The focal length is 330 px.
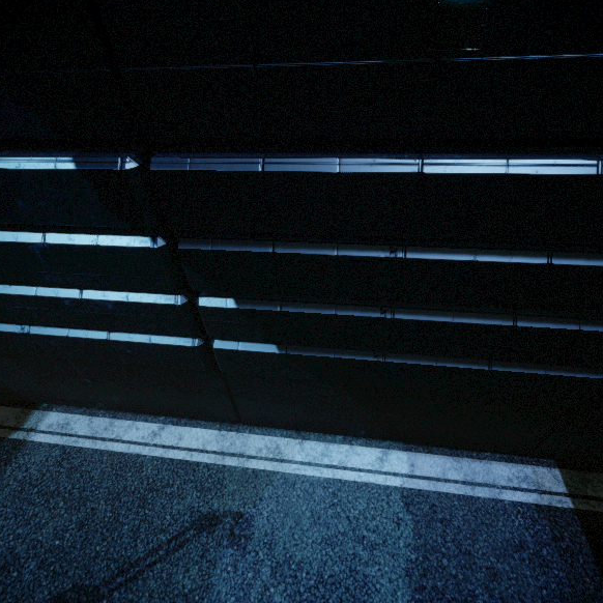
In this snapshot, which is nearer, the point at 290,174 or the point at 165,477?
the point at 290,174

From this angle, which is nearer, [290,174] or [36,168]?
[290,174]

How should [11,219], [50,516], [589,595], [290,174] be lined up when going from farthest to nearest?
[50,516]
[589,595]
[11,219]
[290,174]

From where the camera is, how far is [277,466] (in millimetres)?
6812

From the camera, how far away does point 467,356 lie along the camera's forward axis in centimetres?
462

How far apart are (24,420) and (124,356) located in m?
4.44

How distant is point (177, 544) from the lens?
5.91 metres

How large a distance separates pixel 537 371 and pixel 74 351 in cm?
752

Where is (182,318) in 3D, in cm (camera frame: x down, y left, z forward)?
(26, 175, 493)

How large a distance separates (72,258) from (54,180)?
3.65 ft

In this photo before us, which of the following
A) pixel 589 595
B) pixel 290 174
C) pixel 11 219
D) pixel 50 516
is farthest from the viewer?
pixel 50 516

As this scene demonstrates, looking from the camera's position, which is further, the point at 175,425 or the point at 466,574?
the point at 175,425

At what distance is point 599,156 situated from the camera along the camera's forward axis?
2.90 m

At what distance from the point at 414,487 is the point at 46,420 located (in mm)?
8417

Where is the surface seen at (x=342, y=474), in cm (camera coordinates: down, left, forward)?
(348, -83, 664)

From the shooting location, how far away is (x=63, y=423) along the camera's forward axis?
307 inches

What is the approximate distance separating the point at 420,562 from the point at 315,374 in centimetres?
367

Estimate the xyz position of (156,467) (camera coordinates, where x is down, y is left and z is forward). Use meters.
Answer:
(3.48, 3.01, 6.93)

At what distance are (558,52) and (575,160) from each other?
2.85ft

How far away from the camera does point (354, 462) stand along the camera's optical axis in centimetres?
679

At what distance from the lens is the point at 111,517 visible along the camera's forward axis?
20.6 feet

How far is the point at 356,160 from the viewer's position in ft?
10.3

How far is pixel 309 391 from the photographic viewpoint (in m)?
6.15
